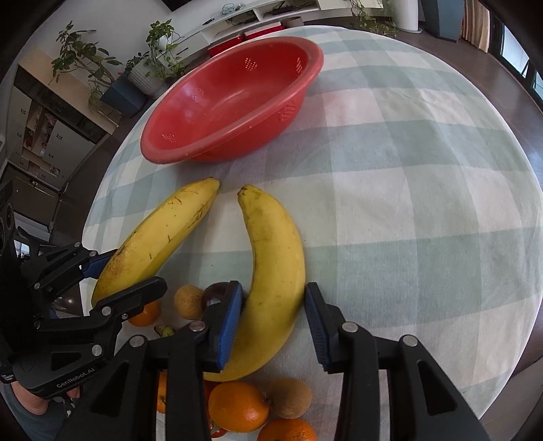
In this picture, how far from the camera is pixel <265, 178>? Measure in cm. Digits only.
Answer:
16.3
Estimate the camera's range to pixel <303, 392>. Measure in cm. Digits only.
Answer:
9.1
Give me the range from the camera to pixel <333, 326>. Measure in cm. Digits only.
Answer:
8.0
